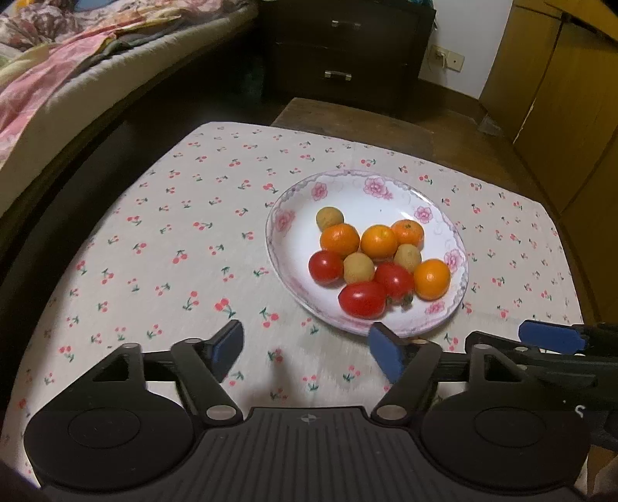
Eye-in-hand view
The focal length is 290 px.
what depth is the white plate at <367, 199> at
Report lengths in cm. 30.3 centimetres.
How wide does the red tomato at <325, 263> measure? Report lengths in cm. 2.8 centimetres.
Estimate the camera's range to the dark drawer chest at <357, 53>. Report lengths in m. 0.779 metres.
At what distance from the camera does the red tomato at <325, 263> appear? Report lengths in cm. 22.6 centimetres.
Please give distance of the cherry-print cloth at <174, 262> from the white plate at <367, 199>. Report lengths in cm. 20.8 centimetres.
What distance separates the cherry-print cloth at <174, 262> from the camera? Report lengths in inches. 9.7 inches.
